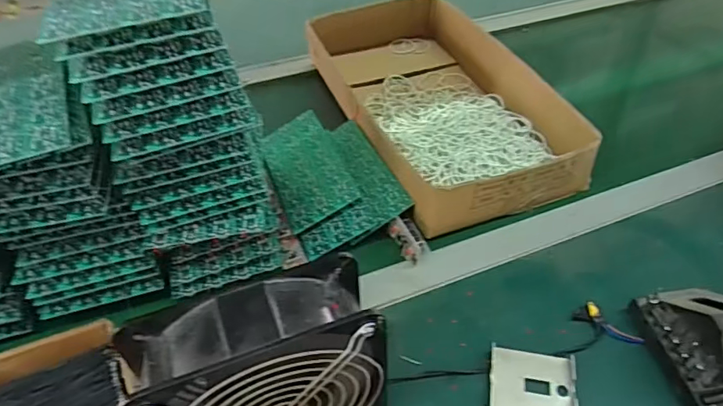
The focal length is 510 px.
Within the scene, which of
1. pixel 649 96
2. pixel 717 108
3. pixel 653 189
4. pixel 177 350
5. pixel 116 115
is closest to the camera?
pixel 177 350

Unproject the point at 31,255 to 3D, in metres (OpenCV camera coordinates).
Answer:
(-0.281, 0.046, 0.450)

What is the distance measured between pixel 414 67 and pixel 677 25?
2.384ft

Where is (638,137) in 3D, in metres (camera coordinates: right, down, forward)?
(0.742, -0.177, 1.334)

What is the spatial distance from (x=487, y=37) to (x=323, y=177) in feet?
1.166

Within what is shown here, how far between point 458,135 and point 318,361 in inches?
16.42

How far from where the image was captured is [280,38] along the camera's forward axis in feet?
3.018

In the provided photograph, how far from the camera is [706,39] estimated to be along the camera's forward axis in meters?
1.103

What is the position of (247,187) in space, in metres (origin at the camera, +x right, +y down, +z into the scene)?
(-0.099, -0.013, 0.452)

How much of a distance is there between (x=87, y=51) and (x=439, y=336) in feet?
1.146

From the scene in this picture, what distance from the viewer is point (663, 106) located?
1.248 m

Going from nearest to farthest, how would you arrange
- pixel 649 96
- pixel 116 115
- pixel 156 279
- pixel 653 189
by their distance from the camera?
1. pixel 116 115
2. pixel 156 279
3. pixel 653 189
4. pixel 649 96

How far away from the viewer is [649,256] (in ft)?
1.730

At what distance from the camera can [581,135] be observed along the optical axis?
57.7 cm

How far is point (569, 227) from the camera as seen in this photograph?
0.543 m

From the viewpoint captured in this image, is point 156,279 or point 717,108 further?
point 717,108

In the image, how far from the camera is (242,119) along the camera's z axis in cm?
40.8

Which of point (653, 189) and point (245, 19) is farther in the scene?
point (245, 19)

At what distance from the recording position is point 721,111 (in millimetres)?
1105

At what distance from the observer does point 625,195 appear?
58.6 cm

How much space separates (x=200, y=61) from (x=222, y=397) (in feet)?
0.791

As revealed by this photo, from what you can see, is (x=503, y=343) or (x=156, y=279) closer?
(x=503, y=343)

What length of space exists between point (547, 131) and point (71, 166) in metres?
0.520
